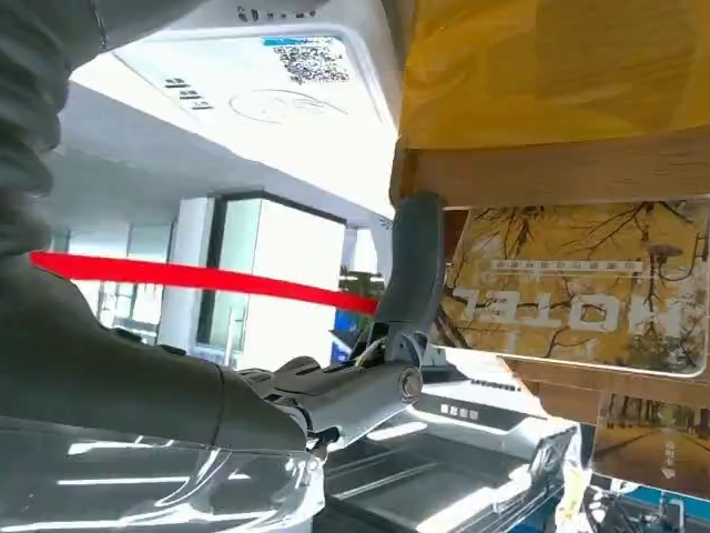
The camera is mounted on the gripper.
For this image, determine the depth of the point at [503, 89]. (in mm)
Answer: The depth is 119 millimetres.
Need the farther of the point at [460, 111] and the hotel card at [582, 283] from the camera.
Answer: It would be the point at [460, 111].
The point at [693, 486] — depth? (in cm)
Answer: I'd estimate 16.5 centimetres.
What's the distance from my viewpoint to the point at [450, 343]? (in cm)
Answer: About 10.5 centimetres from the camera.
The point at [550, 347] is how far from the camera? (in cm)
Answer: I'd say 9.3 centimetres.
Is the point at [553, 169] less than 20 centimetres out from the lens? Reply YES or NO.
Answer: YES
